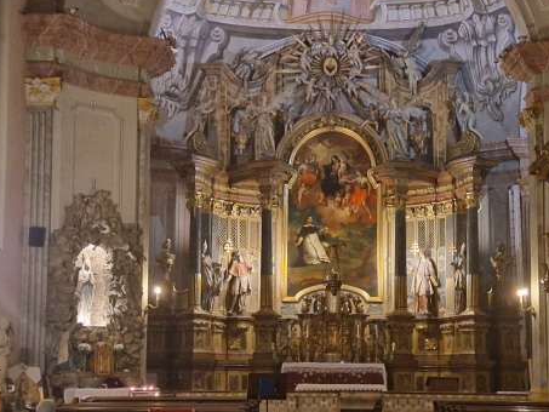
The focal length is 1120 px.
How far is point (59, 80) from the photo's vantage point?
1923 centimetres

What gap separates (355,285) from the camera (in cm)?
2709

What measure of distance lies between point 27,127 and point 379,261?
10646 millimetres

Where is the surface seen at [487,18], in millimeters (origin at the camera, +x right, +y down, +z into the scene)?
(4968, -4364, 26029)

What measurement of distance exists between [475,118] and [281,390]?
15.8 meters

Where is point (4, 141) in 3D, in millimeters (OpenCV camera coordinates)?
(-4200, -1005, 18043)

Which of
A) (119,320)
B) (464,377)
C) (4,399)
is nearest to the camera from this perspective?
(4,399)

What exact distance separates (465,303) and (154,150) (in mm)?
8006

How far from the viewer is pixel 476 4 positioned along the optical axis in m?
26.0

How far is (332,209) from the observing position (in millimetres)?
27381

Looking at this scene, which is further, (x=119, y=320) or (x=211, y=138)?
(x=211, y=138)

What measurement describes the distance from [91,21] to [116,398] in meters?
7.41

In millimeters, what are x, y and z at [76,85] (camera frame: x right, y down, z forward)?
(-3396, -2079, 19908)

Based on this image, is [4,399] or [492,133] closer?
[4,399]

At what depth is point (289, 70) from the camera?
89.9 ft

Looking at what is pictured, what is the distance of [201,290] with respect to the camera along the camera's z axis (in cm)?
2603

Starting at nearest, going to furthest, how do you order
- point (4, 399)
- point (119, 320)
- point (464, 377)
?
point (4, 399), point (119, 320), point (464, 377)

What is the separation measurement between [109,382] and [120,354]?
0.99 meters

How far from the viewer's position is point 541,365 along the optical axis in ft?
64.2

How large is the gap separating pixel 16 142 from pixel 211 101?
8.72 m

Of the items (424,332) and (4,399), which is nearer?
(4,399)

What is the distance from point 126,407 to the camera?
13.1 metres

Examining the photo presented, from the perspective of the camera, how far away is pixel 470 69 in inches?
1063
